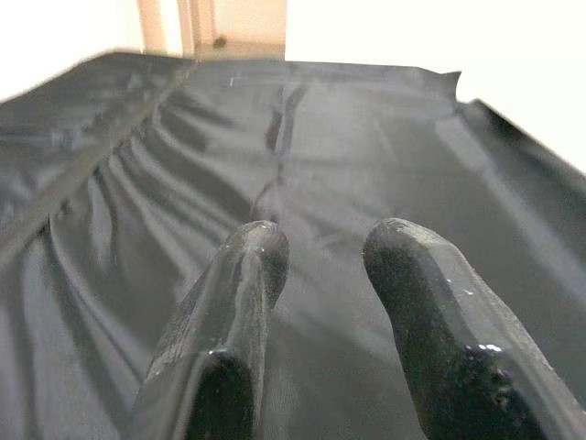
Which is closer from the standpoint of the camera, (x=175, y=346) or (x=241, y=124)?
(x=175, y=346)

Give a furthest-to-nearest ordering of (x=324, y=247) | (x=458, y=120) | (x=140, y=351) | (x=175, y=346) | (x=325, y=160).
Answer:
(x=458, y=120) > (x=325, y=160) > (x=324, y=247) > (x=140, y=351) > (x=175, y=346)

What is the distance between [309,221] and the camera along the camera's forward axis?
9.44 inches

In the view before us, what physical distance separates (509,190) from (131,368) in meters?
0.295

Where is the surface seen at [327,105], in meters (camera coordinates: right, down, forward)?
(0.035, -0.131, 0.419)

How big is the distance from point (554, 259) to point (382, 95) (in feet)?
0.955

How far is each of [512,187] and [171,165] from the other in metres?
0.277

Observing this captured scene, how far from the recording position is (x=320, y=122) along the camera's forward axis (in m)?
0.379

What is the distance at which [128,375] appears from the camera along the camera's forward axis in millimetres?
147

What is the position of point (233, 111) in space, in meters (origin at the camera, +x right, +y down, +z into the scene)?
(-0.066, -0.114, 0.383)

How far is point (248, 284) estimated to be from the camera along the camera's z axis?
0.068 metres

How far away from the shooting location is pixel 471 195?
0.940 feet

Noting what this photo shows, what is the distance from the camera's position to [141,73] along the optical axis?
46.8 centimetres

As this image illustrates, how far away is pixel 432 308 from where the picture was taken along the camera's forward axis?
0.065 metres

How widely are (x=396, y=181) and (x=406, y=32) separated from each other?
1.108 ft

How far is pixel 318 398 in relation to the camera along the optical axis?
143 mm

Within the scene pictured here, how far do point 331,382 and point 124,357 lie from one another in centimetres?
8.6

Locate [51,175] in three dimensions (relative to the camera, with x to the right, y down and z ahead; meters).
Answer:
(-0.179, -0.034, 0.268)

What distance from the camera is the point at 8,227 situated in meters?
0.220

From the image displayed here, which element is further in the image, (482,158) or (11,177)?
(482,158)

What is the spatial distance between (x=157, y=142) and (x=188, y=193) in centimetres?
9.1

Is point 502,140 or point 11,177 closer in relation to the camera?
point 11,177

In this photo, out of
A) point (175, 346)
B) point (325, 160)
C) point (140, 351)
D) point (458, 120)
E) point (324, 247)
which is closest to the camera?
point (175, 346)
